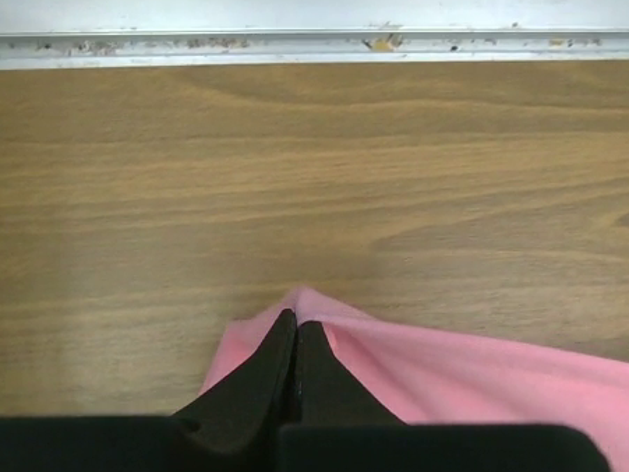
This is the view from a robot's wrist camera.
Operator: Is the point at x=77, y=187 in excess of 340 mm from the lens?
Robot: No.
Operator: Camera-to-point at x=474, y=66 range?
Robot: 218 mm.
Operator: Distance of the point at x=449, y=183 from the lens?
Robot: 211 mm.
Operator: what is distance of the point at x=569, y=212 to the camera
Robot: 213 mm.
